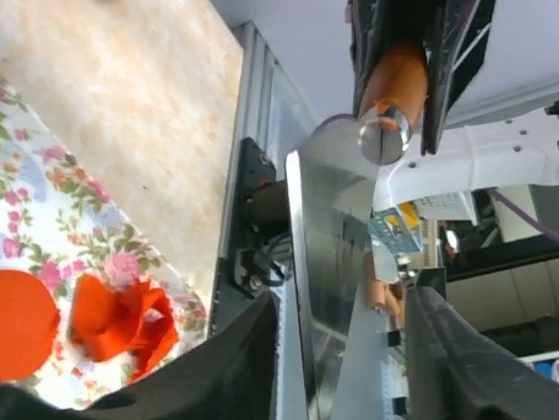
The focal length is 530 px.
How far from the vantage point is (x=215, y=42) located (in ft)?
2.156

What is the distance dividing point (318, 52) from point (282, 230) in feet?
1.145

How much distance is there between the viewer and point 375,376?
82.5cm

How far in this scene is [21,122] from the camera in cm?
35.9

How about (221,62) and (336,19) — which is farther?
(336,19)

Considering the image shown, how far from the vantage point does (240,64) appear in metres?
0.710

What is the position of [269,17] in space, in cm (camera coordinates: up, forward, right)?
(27.2, 77.0, -1.2)

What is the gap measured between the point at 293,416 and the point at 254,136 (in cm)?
33.6

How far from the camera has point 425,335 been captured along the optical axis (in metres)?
0.113

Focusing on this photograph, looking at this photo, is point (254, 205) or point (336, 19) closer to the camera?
point (254, 205)

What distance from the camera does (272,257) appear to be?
0.600 m

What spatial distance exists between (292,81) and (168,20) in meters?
0.316

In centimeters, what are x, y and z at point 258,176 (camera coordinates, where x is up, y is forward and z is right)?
(3.9, 63.8, -2.3)

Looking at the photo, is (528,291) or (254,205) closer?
(254,205)

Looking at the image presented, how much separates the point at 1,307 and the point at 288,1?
57.6 centimetres

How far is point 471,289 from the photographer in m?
3.525

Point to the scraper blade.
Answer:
[327, 245]

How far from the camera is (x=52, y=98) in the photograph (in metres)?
0.401
